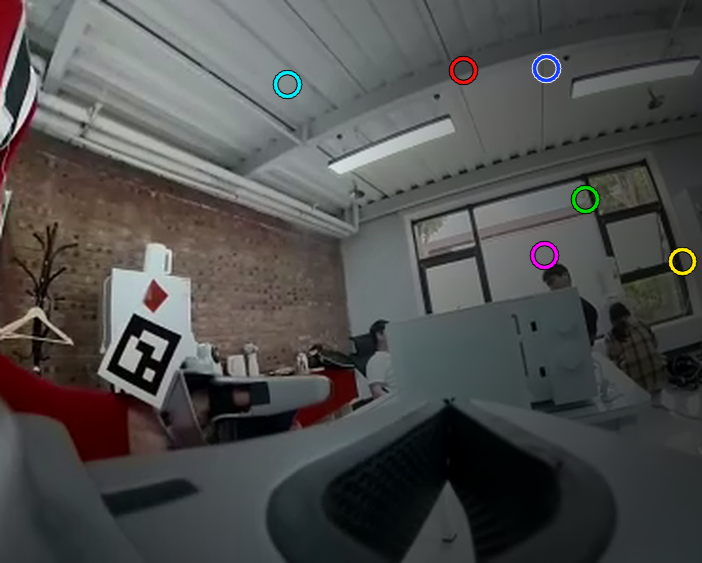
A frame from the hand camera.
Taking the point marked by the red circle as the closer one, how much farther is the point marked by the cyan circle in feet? Around 1.2 feet, I think.
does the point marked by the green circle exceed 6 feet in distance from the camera yes
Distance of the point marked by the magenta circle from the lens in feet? Somewhere near 9.8 feet.
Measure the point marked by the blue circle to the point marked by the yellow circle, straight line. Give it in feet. Close to 9.4 feet.
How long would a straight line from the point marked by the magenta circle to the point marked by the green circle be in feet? 3.2 feet
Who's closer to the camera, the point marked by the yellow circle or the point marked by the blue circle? That would be the point marked by the blue circle.
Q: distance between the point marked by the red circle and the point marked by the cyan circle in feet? About 4.4 feet, straight-line.
